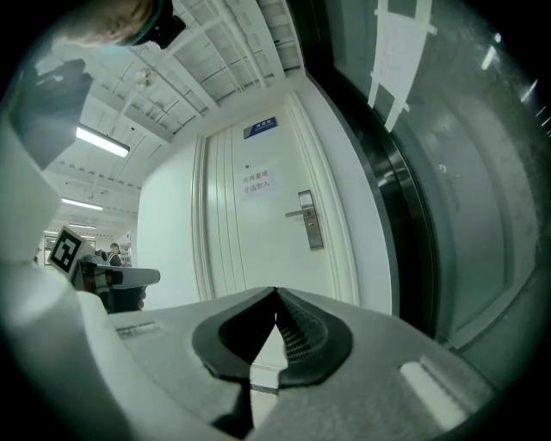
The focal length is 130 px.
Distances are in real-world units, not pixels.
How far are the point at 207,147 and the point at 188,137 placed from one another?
0.482 m

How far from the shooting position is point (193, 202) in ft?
3.126

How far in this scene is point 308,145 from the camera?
72.7 cm

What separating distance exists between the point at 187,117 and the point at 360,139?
1.999 meters

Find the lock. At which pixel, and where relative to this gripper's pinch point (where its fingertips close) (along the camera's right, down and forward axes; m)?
(311,221), offset (0.199, -0.034, 0.587)

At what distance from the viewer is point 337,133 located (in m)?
0.682

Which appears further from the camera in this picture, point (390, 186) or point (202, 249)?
point (202, 249)

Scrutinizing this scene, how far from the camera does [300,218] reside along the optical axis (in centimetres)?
72.4

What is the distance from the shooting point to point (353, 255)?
1.839 feet

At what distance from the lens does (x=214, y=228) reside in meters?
0.917

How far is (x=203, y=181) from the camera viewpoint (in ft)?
3.277

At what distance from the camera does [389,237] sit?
1.594ft

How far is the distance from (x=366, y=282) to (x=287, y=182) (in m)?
0.705

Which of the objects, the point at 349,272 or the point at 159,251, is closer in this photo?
the point at 349,272

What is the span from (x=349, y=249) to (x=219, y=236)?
0.840 m

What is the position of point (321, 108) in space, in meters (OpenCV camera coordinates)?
(0.329, -0.793, 0.745)

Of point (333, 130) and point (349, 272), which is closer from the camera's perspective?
point (349, 272)

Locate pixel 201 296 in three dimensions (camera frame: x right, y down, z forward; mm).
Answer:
(-571, 597, 816)
